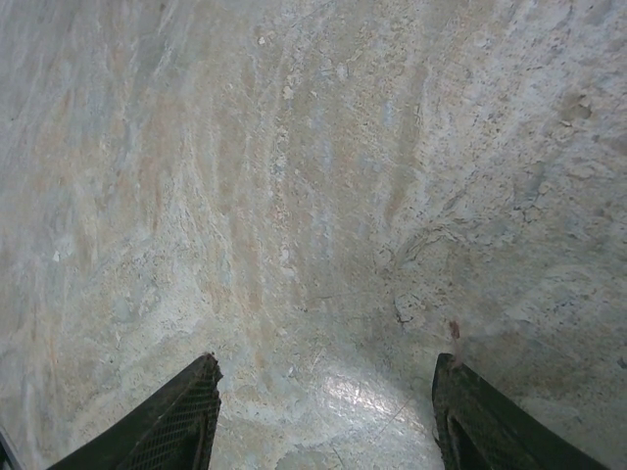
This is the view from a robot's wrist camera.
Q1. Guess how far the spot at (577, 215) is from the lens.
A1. 0.082 m

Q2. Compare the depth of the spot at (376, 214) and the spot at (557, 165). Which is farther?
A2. the spot at (376, 214)

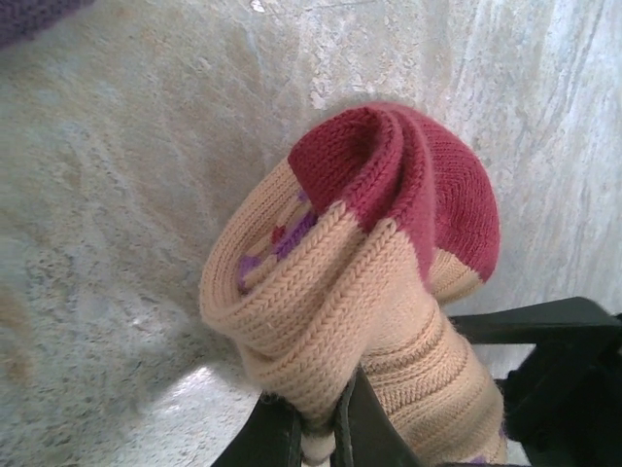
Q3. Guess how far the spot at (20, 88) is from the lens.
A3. 0.072 m

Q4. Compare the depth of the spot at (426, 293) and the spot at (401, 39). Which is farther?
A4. the spot at (401, 39)

